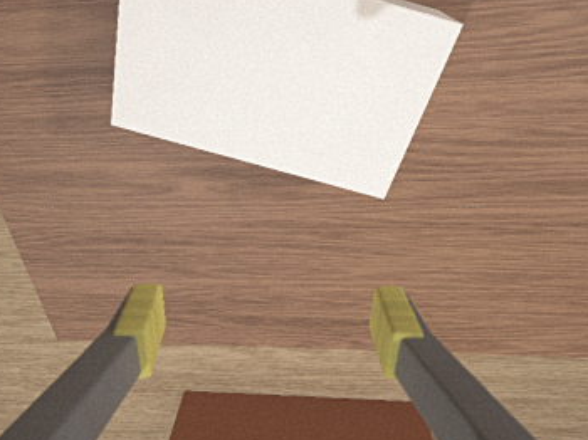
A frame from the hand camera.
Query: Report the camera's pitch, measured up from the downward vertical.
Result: 34°.
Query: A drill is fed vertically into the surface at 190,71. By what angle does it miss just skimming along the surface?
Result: 90°.
